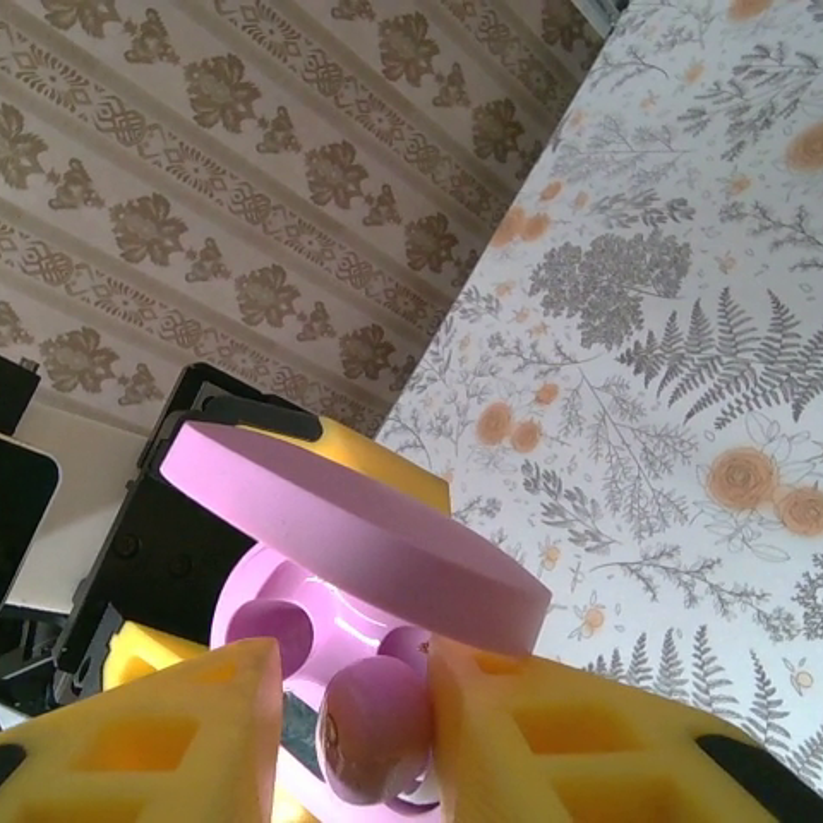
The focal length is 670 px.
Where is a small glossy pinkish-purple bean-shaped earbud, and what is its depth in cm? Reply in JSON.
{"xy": [372, 736], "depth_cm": 8.3}
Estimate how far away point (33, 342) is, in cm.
61.8
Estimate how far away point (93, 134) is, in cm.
57.8
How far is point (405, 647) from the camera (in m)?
0.099
